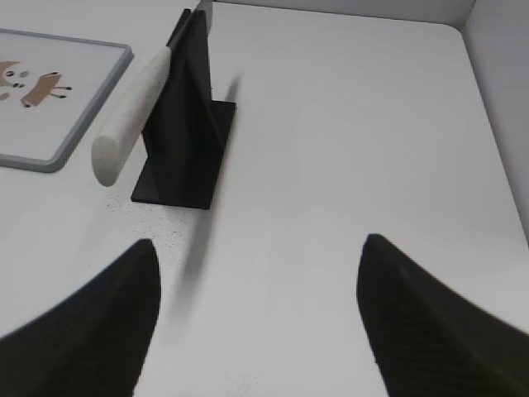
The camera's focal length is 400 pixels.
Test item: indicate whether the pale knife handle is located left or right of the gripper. left
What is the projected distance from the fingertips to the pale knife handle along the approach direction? 136 millimeters
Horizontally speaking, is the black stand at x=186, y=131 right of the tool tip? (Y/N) N
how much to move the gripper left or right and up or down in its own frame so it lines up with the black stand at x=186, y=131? 66 millimeters left, 41 millimeters down
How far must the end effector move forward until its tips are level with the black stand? 269 millimeters
